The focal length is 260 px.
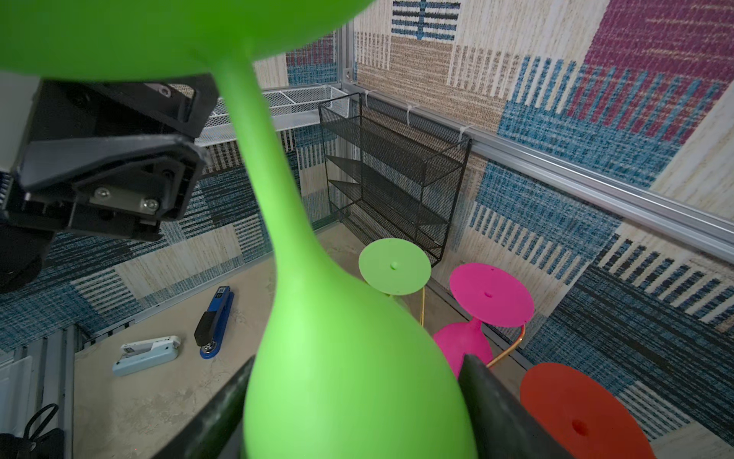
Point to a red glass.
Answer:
[576, 414]

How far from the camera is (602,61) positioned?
32.5cm

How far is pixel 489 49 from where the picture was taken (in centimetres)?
41.7

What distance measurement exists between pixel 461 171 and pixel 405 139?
149 mm

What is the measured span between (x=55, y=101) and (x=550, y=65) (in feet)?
1.65

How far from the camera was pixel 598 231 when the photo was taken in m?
0.40

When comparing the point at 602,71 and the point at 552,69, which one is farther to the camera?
the point at 552,69

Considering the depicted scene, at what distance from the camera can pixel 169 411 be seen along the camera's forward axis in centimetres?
45.9

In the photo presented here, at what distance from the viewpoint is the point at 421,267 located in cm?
27.0

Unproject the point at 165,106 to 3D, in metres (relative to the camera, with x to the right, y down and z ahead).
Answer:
(-0.115, -0.066, 0.151)

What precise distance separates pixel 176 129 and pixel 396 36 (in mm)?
531

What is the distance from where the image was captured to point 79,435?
42.9cm

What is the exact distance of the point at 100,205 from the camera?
0.441ft

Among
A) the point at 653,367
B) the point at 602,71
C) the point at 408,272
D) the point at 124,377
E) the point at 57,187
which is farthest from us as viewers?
the point at 124,377

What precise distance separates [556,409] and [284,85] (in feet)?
2.30

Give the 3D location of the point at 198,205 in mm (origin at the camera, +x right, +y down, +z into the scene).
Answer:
(-399, -47, 626)

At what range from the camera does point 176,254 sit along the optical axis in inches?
25.47

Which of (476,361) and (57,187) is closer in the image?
(476,361)
